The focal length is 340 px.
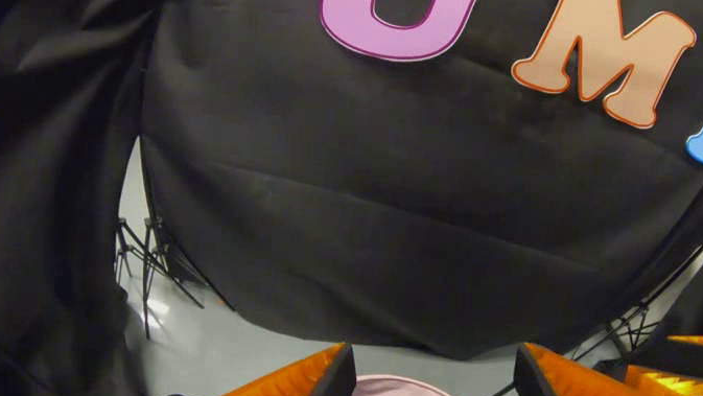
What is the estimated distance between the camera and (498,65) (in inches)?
16.27

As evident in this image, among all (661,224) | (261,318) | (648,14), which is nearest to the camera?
(648,14)

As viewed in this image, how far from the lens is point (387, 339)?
93.7 centimetres

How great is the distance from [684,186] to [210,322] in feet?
4.823

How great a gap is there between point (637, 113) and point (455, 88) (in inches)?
12.38

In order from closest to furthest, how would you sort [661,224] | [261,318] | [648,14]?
[648,14] → [661,224] → [261,318]

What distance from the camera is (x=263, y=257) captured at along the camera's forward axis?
78.2cm

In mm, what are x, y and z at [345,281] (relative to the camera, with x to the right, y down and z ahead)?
(-20, 217, 751)

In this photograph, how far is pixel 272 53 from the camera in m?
0.497

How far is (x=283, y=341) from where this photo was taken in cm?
107.7

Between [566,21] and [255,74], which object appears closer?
[566,21]

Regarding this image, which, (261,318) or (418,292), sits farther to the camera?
(261,318)

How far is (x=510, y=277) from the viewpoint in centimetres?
64.1

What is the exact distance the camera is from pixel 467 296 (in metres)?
0.706

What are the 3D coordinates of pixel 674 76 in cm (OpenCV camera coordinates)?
(51.0, -24.6, 32.1)

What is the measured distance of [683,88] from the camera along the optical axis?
0.323m

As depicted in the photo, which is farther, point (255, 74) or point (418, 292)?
point (418, 292)

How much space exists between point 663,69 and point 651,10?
119 mm

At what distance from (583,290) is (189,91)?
3.276ft

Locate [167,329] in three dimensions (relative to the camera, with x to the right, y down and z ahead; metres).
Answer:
(-0.726, 0.526, 1.026)

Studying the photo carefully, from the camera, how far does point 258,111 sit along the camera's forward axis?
1.820 feet

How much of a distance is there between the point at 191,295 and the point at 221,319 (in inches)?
6.18

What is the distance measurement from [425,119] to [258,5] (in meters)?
0.357
